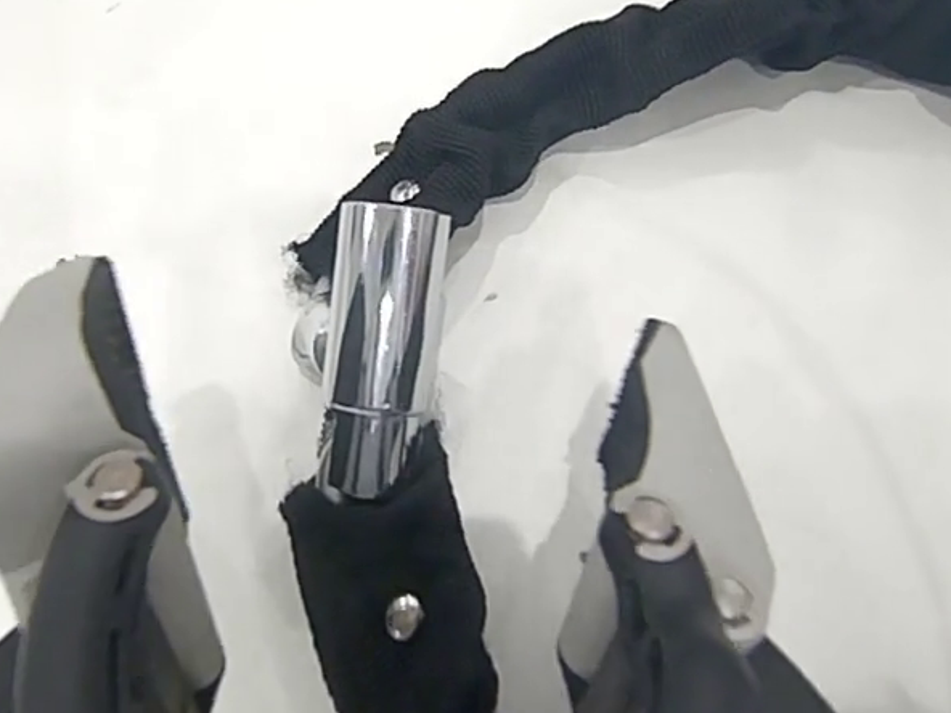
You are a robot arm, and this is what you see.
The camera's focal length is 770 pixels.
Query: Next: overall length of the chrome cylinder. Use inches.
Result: 1.8 inches
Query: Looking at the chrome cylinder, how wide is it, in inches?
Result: 0.7 inches
